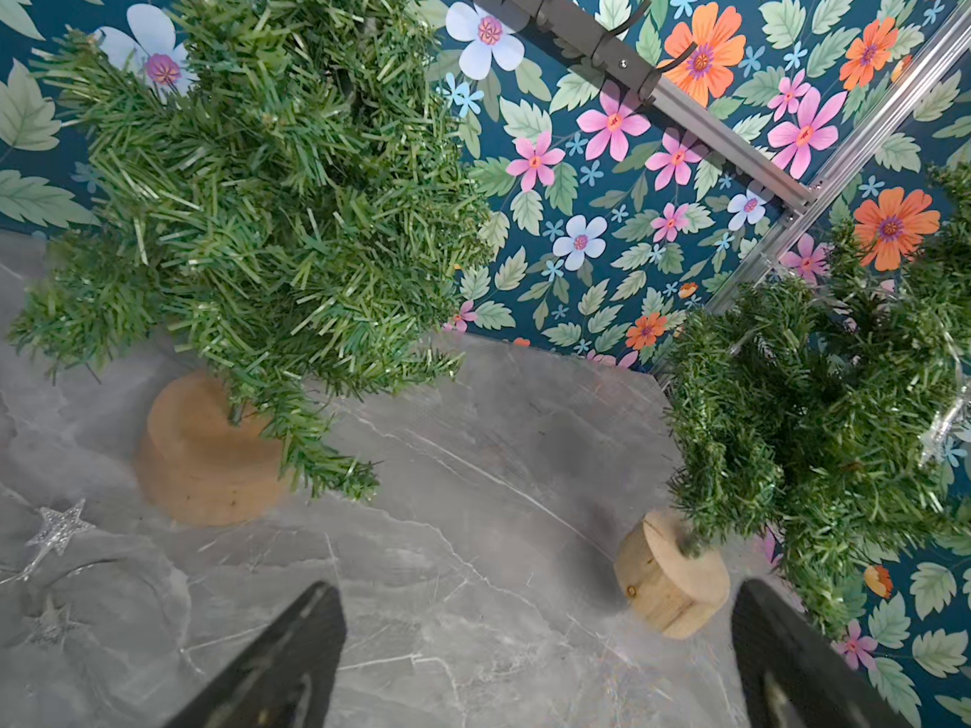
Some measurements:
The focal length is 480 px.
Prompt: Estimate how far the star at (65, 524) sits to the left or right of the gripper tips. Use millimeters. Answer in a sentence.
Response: Taken left-right from the claw, the star at (65, 524) is located 315 mm to the left.

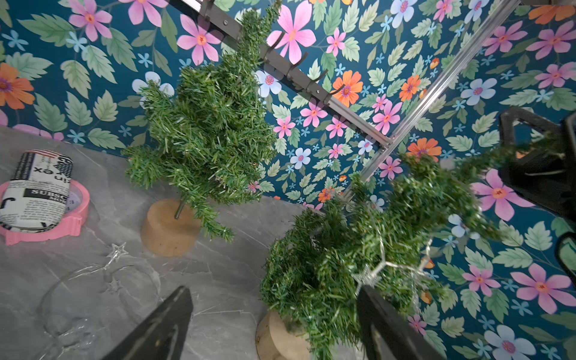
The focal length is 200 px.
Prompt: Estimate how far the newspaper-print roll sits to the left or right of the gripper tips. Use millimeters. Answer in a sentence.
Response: Taken left-right from the claw, the newspaper-print roll is located 353 mm to the left.

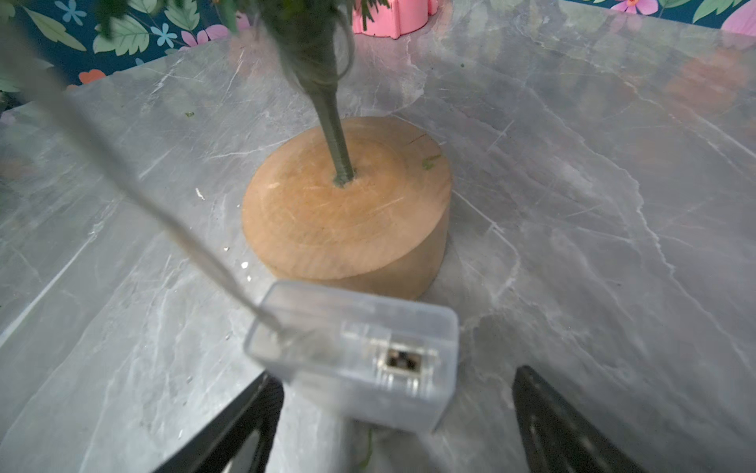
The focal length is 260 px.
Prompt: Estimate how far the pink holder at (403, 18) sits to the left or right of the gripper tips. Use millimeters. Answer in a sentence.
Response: Taken left-right from the claw, the pink holder is located 13 mm to the right.

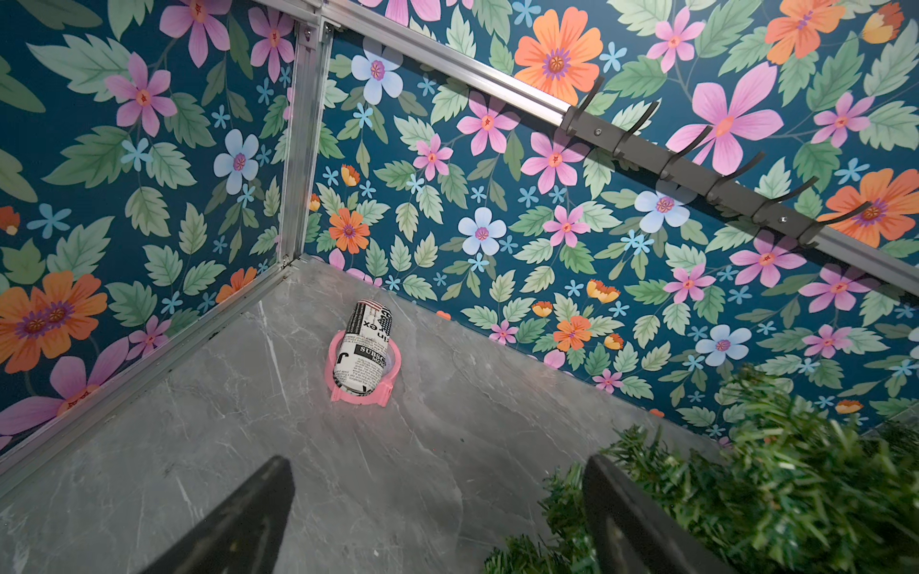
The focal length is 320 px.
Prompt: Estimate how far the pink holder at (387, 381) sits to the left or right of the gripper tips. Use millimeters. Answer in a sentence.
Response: Taken left-right from the claw, the pink holder is located 77 mm to the left.

